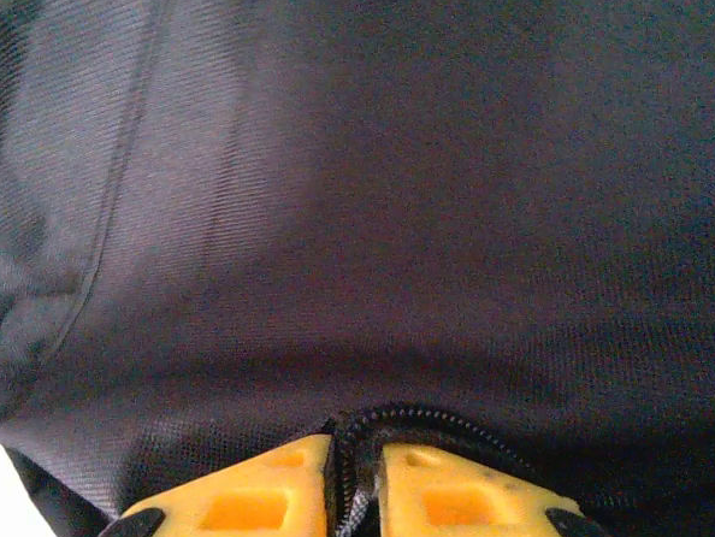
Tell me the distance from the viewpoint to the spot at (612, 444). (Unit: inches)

3.9 inches.

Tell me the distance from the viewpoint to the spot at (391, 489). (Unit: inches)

2.7 inches.

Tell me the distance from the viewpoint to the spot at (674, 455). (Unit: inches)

3.9 inches.

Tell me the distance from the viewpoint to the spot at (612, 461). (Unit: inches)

3.9 inches.

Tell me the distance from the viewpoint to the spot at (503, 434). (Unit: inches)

4.0 inches.

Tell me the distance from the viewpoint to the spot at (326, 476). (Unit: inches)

2.9 inches.

